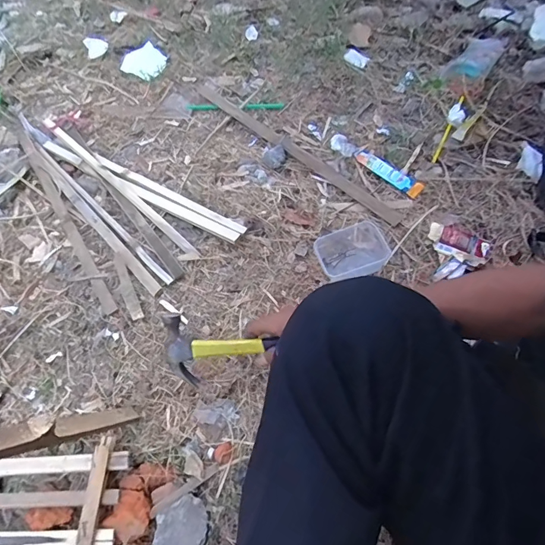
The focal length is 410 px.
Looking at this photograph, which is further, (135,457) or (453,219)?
(453,219)

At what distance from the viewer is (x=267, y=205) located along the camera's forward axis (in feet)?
2.468

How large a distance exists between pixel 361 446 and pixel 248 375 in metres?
0.292

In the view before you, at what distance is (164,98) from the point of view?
929 millimetres

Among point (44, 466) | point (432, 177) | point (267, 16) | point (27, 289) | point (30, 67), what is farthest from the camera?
point (267, 16)

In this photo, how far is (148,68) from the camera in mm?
965

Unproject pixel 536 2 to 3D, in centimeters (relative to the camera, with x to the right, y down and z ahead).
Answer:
(63.9, -65.1, 103.6)

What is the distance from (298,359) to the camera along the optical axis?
1.057 feet

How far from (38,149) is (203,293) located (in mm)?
502

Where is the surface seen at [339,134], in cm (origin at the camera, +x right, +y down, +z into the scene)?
(13.1, -26.9, 82.5)

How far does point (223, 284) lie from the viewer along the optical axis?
2.187ft

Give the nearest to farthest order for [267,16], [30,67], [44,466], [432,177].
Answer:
[44,466] → [432,177] → [30,67] → [267,16]

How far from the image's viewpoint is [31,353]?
62.3 centimetres

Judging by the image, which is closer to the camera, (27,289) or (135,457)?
(135,457)

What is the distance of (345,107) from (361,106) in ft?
0.112

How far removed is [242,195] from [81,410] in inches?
17.52

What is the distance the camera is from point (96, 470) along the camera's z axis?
49.9 cm

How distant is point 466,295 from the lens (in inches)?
16.48

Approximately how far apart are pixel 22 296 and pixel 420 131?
797mm

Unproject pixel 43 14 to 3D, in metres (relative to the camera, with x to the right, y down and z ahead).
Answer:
(-0.592, -0.665, 1.097)

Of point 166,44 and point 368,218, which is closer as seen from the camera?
point 368,218

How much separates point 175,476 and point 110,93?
2.689 ft

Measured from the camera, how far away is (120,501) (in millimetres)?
491
